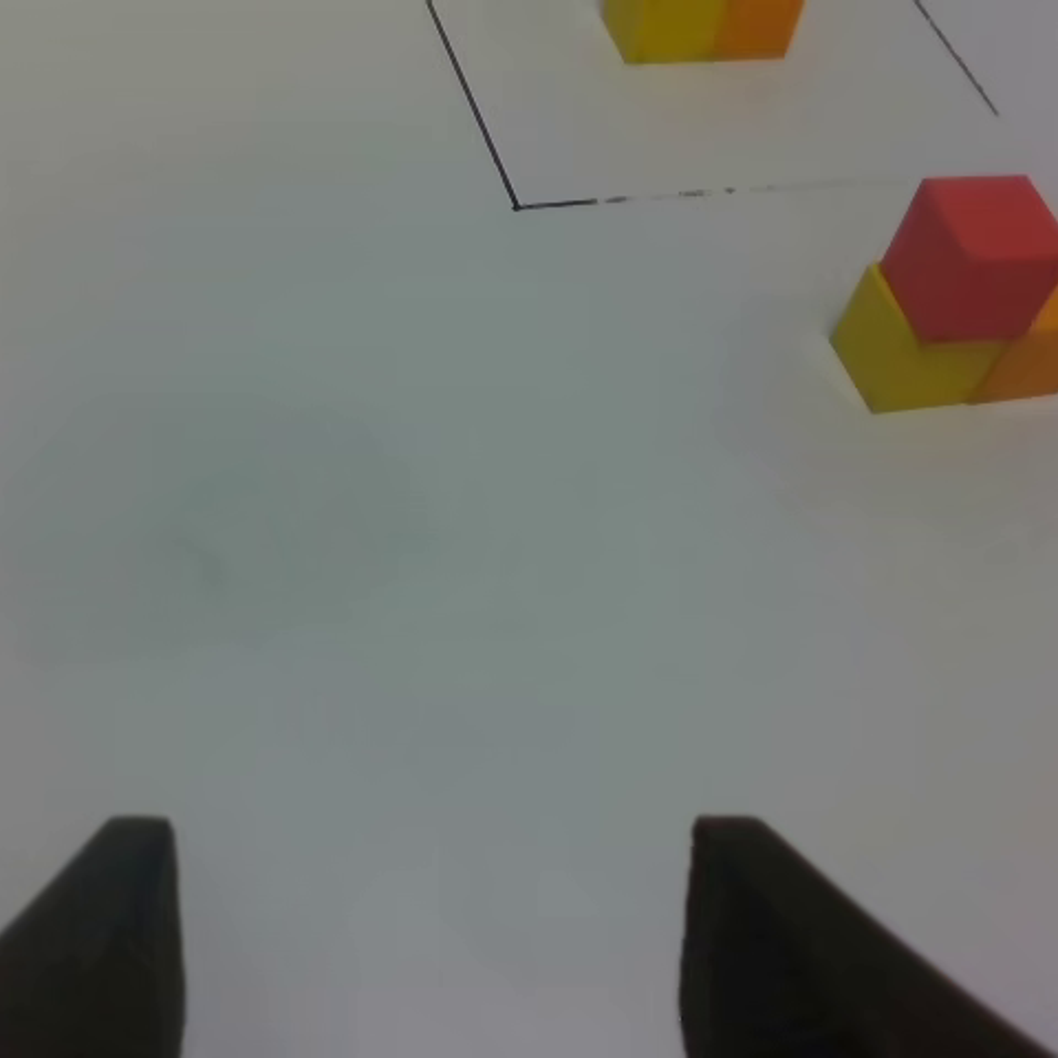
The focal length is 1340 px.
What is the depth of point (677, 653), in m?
0.418
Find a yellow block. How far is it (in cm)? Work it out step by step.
Pixel: (898, 373)
Endpoints: (843, 318), (969, 395)
Apparent size = √((969 - 843)² + (395 - 318)²) = 148 px
Actual size ≈ 5.2 cm
Depth = focal length · actual size / apparent size = 1340 · 5.2 / 148 = 47.1 cm
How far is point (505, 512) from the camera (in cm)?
44.7
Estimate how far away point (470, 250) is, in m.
0.523
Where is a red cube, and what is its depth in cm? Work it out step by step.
Pixel: (981, 252)
Endpoints: (977, 179), (982, 340)
Apparent size = √((982 - 977)² + (340 - 179)²) = 161 px
Actual size ≈ 5.3 cm
Depth = focal length · actual size / apparent size = 1340 · 5.3 / 161 = 44.1 cm
